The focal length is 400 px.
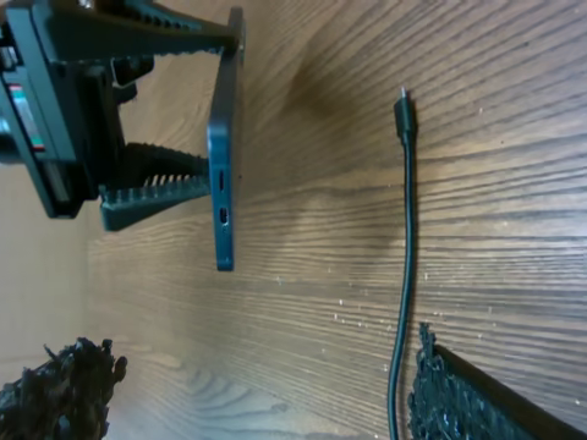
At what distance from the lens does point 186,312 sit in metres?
0.432

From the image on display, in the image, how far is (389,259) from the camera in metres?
0.236

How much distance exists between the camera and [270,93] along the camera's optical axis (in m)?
0.332

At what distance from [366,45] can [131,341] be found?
0.509m

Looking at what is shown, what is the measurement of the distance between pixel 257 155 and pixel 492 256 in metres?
0.207

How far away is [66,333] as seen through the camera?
0.752m

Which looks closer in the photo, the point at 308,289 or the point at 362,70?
the point at 362,70

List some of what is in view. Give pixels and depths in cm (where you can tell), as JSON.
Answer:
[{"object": "phone", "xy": [224, 147], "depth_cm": 13.3}, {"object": "thin black cable", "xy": [407, 269]}]

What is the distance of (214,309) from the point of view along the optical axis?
385 millimetres

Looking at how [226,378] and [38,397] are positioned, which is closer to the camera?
[38,397]

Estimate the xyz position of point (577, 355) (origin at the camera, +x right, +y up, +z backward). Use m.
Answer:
(0.114, -0.054, -0.167)

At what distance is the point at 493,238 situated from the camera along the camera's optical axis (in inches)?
7.61

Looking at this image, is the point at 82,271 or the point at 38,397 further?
the point at 82,271

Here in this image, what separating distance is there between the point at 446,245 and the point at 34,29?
0.681ft

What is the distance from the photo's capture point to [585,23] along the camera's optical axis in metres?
0.170

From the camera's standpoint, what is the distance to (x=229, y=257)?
163 millimetres

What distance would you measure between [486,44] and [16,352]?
33.42 inches

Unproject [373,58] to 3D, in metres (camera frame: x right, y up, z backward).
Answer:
(0.050, 0.102, -0.251)
